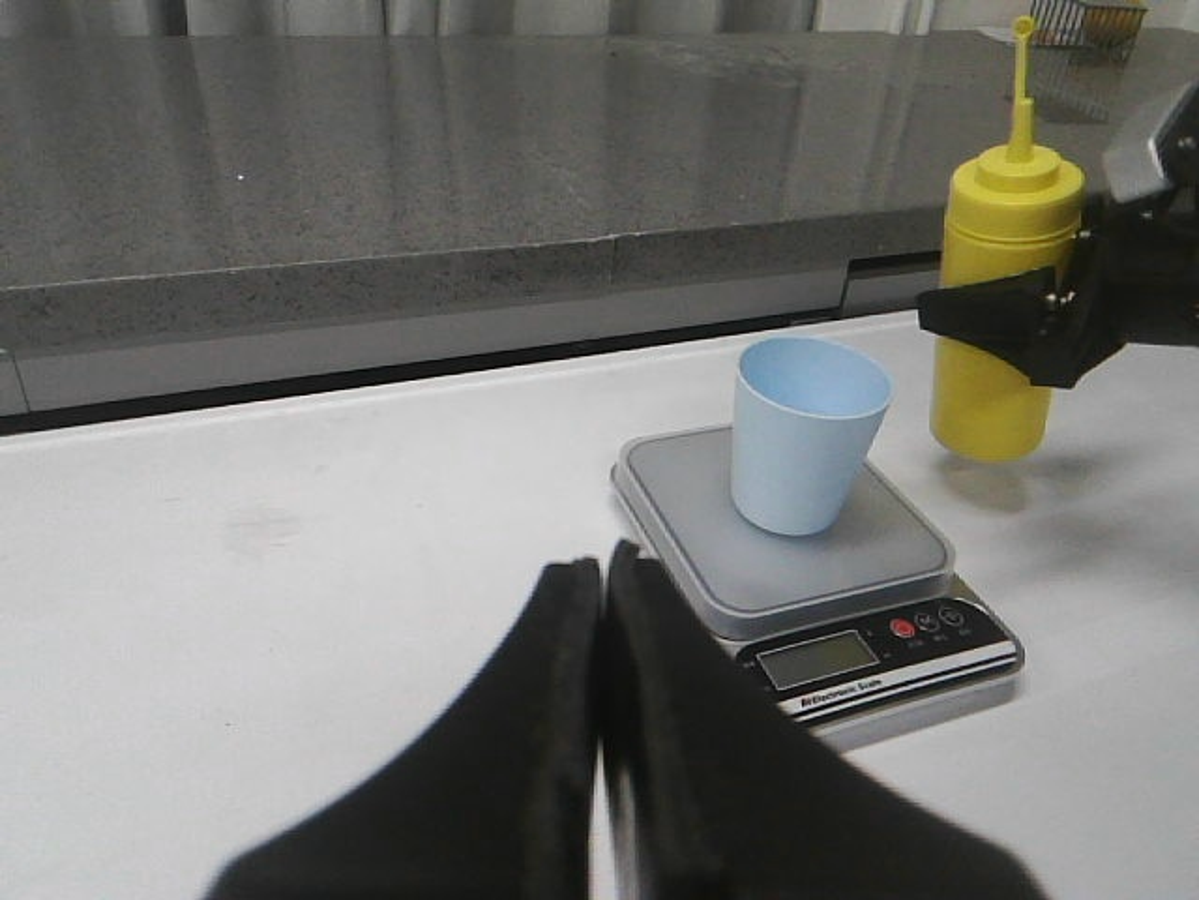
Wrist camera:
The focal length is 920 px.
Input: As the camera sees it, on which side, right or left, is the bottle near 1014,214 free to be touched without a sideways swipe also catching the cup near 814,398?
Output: Right
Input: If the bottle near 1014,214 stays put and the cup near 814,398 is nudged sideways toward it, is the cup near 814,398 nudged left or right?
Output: Right
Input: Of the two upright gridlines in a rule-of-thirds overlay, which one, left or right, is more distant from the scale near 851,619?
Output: Left
